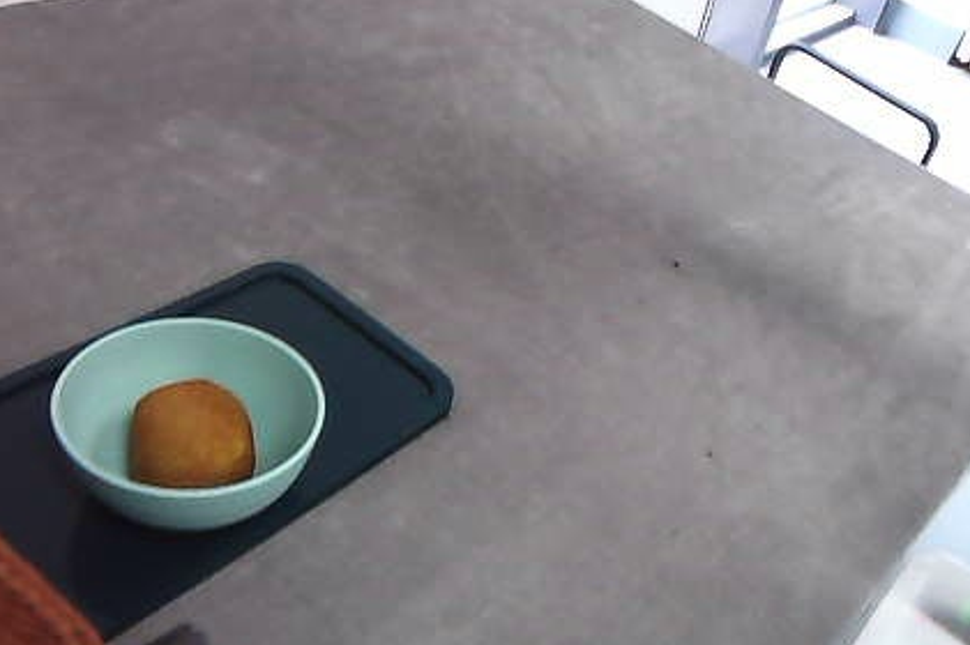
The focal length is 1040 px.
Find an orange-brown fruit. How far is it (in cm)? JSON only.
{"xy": [192, 434], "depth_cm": 50.0}
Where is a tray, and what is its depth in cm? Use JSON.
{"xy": [365, 383], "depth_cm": 61.4}
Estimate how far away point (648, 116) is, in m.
0.948
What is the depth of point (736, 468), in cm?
64.2
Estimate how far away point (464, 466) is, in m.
0.590
